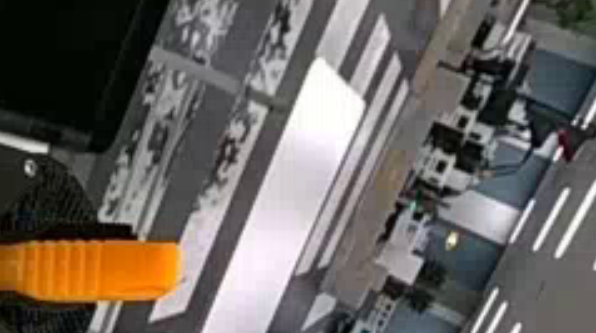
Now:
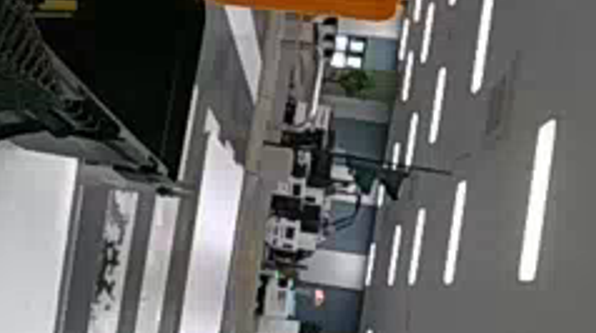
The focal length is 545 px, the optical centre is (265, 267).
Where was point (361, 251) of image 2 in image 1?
[517, 204]
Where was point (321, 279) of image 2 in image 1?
[463, 222]
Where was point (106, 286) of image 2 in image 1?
[217, 182]
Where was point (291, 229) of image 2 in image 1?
[444, 163]
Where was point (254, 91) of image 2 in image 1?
[444, 3]
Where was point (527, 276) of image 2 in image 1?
out of view
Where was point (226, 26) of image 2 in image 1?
out of view
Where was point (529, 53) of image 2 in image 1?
out of view
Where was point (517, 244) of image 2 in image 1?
out of view
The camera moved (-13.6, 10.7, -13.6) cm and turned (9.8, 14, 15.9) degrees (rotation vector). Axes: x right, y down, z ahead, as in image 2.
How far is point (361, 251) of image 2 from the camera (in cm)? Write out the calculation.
Match in image 1: (517, 204)
Lens distortion: small
Corrected for the turn = (517, 204) rotated by (-9.8, -14, -15.9) degrees = (357, 255)
Parallax in x = 357 - 361 = -4 px, too small to triangulate
Depth by eye ≈ 1368.1 cm
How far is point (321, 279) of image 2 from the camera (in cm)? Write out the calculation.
Match in image 1: (463, 222)
Lens distortion: small
Corrected for the turn = (463, 222) rotated by (-9.8, -14, -15.9) degrees = (317, 283)
Parallax in x = 317 - 321 = -4 px, too small to triangulate
Depth by eye ≈ 1385.2 cm
